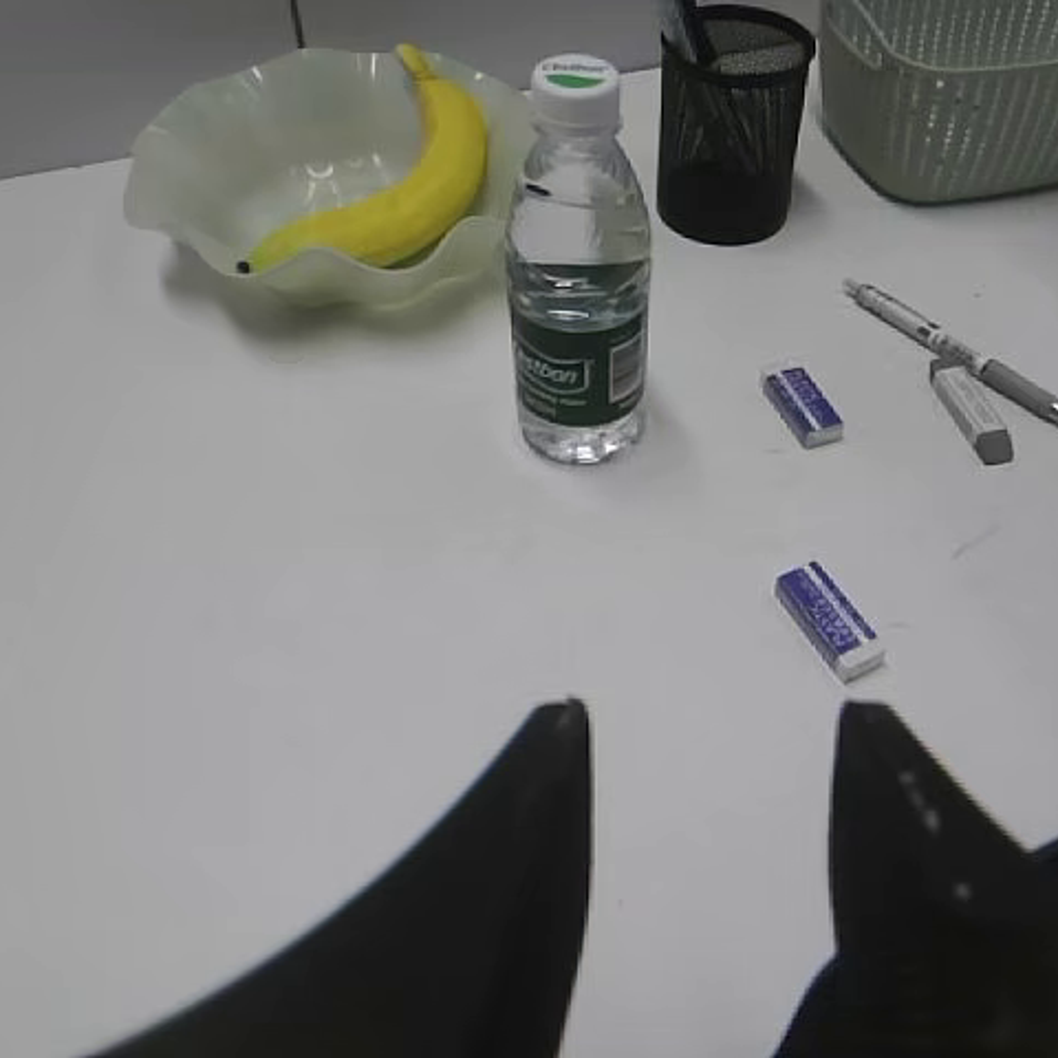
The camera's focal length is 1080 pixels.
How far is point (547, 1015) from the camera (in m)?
0.096
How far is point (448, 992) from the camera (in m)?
0.067
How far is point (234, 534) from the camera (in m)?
0.448
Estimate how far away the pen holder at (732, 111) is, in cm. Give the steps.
Physical size ≈ 7.3 cm
Opposite edges: (661, 114), (796, 136)
Size in pixels = √((796 − 661)² + (136 − 114)²) = 137 px
Depth = focal length × physical size ÷ size in pixels = 1080 × 7.3 ÷ 137 = 57.5 cm
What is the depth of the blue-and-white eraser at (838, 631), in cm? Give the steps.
Physical size ≈ 5.1 cm
Opposite edges: (791, 569), (867, 669)
Size in pixels = √((867 − 791)² + (669 − 569)²) = 126 px
Depth = focal length × physical size ÷ size in pixels = 1080 × 5.1 ÷ 126 = 43.7 cm
